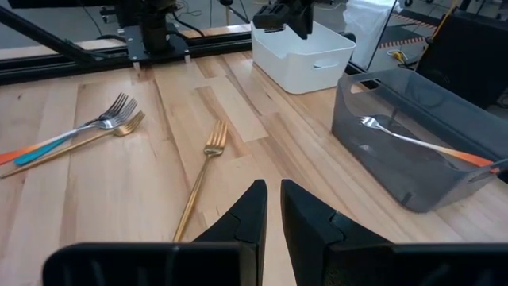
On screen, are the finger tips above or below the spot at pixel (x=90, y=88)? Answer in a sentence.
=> In the photo, the finger tips are below the spot at pixel (x=90, y=88).
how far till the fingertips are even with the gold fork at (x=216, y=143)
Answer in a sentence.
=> That'd be 252 mm.
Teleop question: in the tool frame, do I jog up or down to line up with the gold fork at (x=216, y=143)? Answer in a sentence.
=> To aim directly at the gold fork at (x=216, y=143), the end effector must shift, in its own frame, down.
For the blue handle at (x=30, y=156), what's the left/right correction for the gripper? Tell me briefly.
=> Looks like 305 mm to the left.
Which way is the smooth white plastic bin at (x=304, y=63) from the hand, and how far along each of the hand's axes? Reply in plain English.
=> Estimate: 78 mm to the right, 30 mm up and 364 mm forward.
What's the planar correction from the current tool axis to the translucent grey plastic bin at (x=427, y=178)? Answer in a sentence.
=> Aligning the claw with the translucent grey plastic bin at (x=427, y=178) in the end effector's frame takes 175 mm to the right and 73 mm down.
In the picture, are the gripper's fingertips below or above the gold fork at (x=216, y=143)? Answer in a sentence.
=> In the picture, the gripper's fingertips are below the gold fork at (x=216, y=143).
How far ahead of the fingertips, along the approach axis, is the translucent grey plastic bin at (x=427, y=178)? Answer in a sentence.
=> I'd say 145 mm.
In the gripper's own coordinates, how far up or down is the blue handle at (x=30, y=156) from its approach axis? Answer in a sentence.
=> The up/down offset of the blue handle at (x=30, y=156) from the tool axis, in the gripper's frame, is 78 mm down.
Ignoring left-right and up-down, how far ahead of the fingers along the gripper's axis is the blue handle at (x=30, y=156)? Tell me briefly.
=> 215 mm or so.
